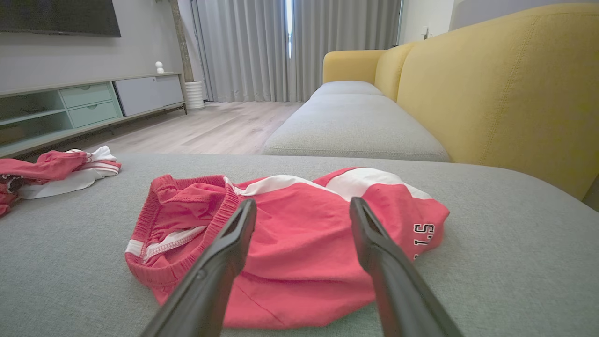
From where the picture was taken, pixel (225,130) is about 86.6 in away.
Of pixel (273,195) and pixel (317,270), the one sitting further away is pixel (273,195).
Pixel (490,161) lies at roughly 22.0 in from the camera.
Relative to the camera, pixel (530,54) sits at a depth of 17.7 in.
